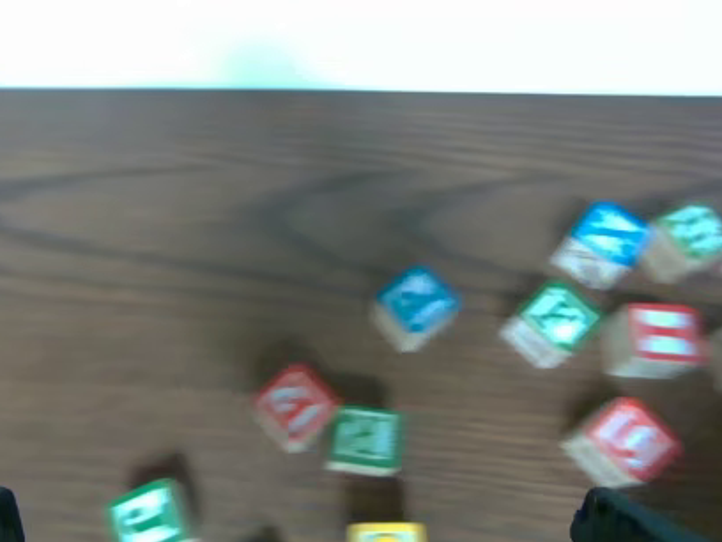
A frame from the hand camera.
If the arm slides the plain-faced cube seen at (416,307) to the left in the image, does that move it toward or away from the red-edged cube seen at (298,404)?
Toward
If the robot grabbed the plain-faced cube seen at (416,307) when it meant to grab the red-edged cube seen at (298,404), did it err to the left or right?
Right
